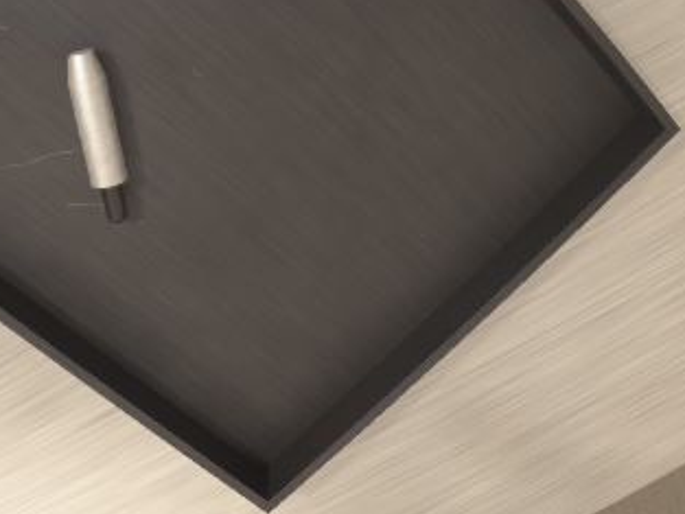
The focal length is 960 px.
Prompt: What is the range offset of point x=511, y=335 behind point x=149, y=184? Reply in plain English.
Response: About 41 mm further away.

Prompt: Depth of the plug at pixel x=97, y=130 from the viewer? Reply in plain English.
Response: It's roughly 229 mm from the lens.

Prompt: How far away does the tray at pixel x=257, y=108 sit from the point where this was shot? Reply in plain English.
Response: Around 244 mm.

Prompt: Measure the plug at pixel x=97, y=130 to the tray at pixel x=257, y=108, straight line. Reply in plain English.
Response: Approximately 41 mm.

